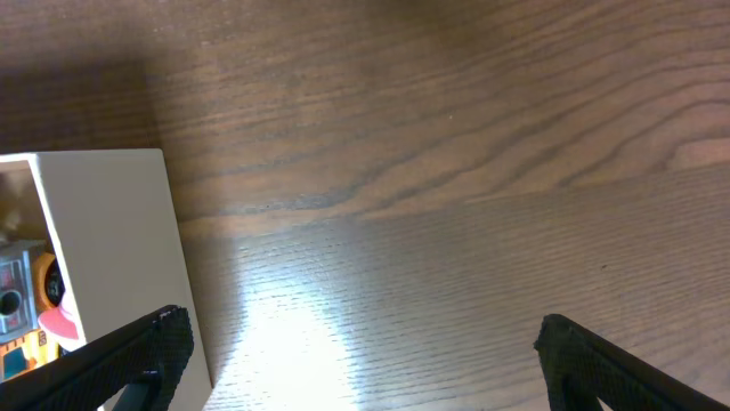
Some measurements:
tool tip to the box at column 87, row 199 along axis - 0.09 metres
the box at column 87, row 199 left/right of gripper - left
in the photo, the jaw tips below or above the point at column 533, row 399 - above
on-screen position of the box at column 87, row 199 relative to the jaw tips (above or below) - above
